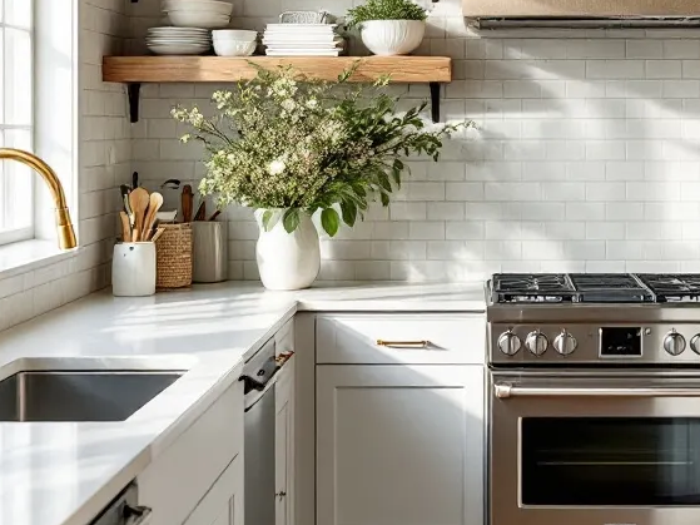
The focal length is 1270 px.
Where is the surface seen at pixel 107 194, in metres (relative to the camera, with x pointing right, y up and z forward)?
(-0.84, 0.24, 4.47)

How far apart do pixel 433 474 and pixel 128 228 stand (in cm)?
129

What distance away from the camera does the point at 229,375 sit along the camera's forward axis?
2940 mm

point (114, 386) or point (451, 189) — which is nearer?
point (114, 386)

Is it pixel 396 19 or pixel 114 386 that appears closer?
pixel 114 386

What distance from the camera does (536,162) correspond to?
464cm

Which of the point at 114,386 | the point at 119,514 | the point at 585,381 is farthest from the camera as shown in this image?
the point at 585,381

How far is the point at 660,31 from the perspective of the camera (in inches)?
179

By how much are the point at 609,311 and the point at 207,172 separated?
5.30ft

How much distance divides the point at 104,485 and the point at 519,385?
221 cm

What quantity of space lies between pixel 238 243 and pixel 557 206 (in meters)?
1.19

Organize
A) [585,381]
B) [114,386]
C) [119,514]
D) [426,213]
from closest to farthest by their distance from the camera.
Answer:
[119,514] → [114,386] → [585,381] → [426,213]

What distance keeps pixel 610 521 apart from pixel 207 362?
1630 millimetres

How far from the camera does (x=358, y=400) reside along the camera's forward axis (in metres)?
4.13

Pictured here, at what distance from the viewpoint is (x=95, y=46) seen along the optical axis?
434cm

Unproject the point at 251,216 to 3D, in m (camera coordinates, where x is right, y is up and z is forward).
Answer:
(-0.36, 0.17, 4.73)

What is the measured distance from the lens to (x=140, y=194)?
14.2 feet

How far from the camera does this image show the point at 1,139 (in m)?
3.90

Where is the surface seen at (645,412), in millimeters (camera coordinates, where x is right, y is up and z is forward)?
(924, -469, 3967)

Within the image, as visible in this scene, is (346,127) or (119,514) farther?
(346,127)

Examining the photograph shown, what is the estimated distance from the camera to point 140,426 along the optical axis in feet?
7.70

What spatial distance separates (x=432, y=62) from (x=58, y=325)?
157cm

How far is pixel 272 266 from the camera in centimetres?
436
